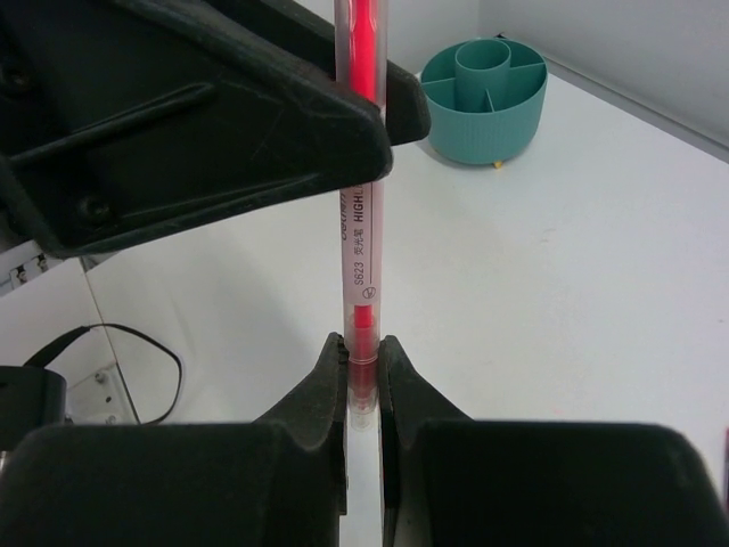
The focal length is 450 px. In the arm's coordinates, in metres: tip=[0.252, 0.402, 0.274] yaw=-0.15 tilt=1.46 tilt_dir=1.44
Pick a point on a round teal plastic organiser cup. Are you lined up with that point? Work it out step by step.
Round teal plastic organiser cup: pixel (484, 86)
Where the gripper would land if lowered straight down: (364, 347)
Gap right in the picture: about 0.106 m
Gap up in the picture: about 0.400 m
Picture right, in the arm's axes = (cos(yaw), sin(yaw)) = (cos(-0.15), sin(-0.15)) = (0.989, -0.149)
Picture up, in the arm's axes = (-sin(yaw), cos(yaw)) = (0.149, 0.989)
Move = gap right * picture right + gap up * picture up = 0.106 * (0.989, -0.149) + 0.400 * (0.149, 0.989) = (0.164, 0.380) m
Target = tip + move = (0.252, 0.402) + (0.164, 0.380) = (0.416, 0.782) m
Length of the move = sqrt(0.164^2 + 0.380^2) = 0.414 m
Lined up (within 0.02 m)? 0.414 >= 0.02, so no
